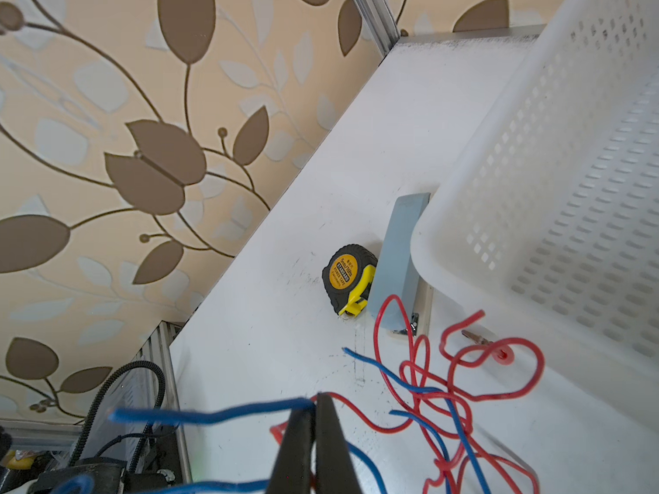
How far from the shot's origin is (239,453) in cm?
36.4

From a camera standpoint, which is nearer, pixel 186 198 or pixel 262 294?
pixel 262 294

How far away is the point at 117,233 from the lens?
496 millimetres

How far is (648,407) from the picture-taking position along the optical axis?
0.131 metres

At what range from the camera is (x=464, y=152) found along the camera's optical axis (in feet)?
0.778

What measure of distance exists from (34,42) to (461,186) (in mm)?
534

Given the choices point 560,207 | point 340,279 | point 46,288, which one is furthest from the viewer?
point 46,288

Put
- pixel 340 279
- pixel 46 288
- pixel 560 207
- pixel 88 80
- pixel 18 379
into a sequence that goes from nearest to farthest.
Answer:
pixel 560 207 < pixel 340 279 < pixel 88 80 < pixel 46 288 < pixel 18 379

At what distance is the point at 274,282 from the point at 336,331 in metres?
0.147

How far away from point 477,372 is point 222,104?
0.520 metres

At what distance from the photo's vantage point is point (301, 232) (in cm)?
47.8

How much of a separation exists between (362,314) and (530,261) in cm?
17.0

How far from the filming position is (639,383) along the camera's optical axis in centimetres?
13.5

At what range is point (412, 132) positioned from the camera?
1.427 ft

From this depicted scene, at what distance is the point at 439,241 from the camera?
0.747ft

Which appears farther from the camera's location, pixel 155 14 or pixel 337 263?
pixel 155 14

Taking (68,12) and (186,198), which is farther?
(186,198)

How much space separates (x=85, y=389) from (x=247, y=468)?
475 mm

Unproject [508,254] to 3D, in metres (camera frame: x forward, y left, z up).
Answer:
(0.270, -0.157, -0.006)

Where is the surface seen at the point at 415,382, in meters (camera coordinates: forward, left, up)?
(0.277, -0.079, -0.117)

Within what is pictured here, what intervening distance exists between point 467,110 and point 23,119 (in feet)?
1.960

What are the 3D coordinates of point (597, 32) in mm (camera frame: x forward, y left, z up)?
(251, -218, 165)

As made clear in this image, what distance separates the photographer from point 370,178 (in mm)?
443
